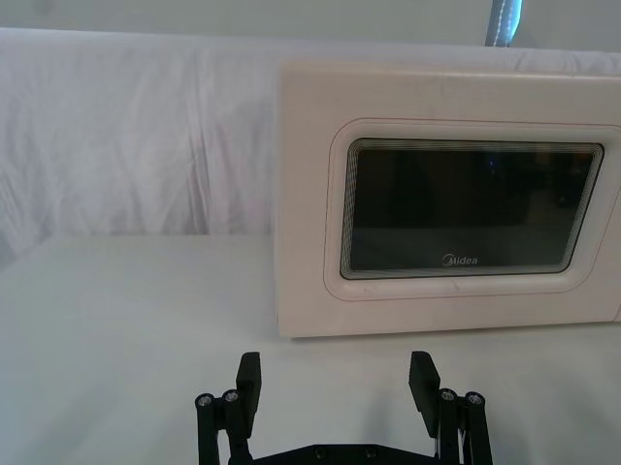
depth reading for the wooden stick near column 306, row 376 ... Not found
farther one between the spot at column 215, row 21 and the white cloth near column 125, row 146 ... The spot at column 215, row 21
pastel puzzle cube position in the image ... Not visible
